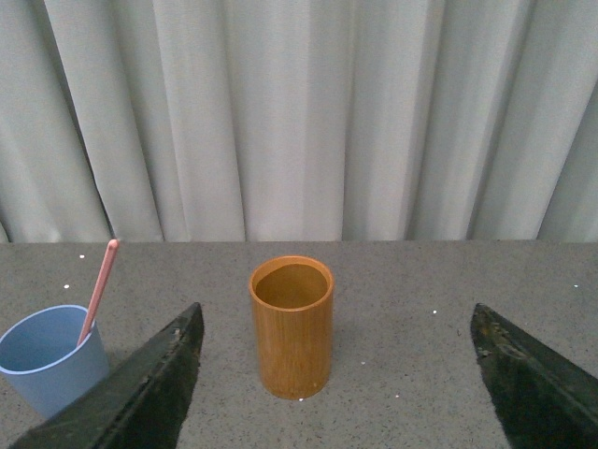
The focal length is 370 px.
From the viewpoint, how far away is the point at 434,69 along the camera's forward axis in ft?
1.766

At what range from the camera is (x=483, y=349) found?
0.093 m

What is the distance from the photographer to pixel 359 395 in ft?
1.283

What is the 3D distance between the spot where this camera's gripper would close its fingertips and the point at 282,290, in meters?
0.297

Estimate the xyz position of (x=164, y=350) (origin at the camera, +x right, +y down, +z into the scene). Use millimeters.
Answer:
(-29, 26, 80)

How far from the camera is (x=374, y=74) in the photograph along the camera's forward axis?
1.762ft

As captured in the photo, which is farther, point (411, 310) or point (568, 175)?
point (568, 175)

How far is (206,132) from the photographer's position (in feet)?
1.758

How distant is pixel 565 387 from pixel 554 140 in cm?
60.7

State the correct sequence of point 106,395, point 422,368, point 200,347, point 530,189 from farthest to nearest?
point 530,189 → point 422,368 → point 200,347 → point 106,395

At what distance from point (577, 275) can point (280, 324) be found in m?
0.498

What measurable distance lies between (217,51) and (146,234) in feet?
1.059

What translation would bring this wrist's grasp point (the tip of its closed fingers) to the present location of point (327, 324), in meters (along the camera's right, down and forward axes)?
(0.018, 0.068, 0.253)

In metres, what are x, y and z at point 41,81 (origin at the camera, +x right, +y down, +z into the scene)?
(-0.356, -0.203, 0.508)

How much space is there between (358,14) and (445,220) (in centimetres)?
36.4

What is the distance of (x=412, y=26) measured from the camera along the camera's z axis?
1.600 feet

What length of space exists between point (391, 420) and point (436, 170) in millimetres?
415

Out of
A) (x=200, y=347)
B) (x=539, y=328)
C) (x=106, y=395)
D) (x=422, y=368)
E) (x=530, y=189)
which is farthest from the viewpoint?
(x=530, y=189)

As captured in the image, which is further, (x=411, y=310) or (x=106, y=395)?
(x=411, y=310)

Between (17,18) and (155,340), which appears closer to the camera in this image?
(155,340)

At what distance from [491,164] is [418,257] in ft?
0.665

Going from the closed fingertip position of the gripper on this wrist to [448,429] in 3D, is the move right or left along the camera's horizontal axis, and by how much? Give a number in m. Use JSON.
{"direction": "right", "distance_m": 0.136}

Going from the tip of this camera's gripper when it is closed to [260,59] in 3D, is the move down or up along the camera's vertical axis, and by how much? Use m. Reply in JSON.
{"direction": "up", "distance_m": 0.256}

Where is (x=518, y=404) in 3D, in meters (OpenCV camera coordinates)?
(0.048, 0.038, 0.081)

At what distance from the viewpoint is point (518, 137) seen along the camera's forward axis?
0.581 m

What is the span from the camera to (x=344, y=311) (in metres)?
0.498

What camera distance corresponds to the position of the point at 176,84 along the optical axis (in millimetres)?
497
